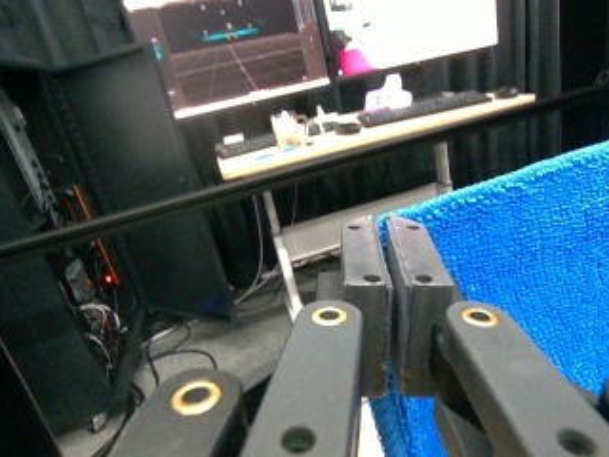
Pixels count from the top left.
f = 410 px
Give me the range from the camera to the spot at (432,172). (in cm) 212.5 centimeters.
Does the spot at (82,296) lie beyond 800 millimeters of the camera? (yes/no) Yes.
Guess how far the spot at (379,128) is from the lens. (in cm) 124.6 centimeters.
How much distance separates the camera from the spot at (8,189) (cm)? 112.0 centimeters.
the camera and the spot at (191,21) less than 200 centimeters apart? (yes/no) Yes.
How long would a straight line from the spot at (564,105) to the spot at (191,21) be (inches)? 45.3 inches.
